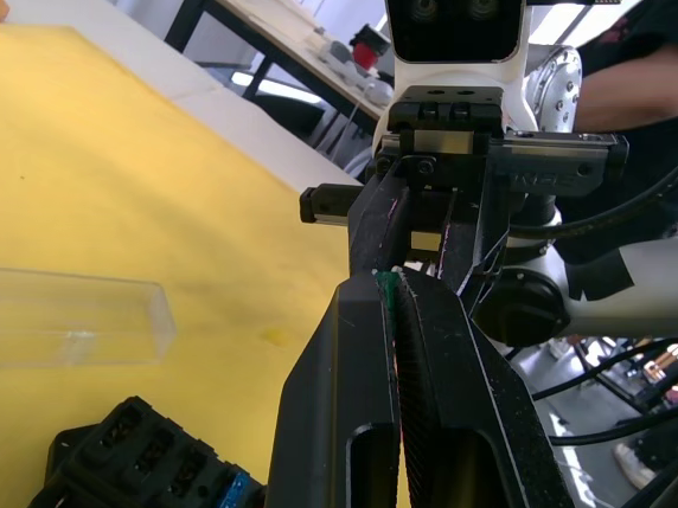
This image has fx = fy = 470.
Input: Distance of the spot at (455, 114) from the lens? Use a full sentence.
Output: The spot at (455, 114) appears at a camera distance of 157 mm.
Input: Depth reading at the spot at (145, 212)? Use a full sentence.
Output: The spot at (145, 212) has a depth from the camera of 324 mm.
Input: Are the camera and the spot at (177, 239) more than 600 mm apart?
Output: Nope
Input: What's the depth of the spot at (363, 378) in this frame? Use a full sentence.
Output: As far as I can tell, the spot at (363, 378) is 62 mm from the camera.
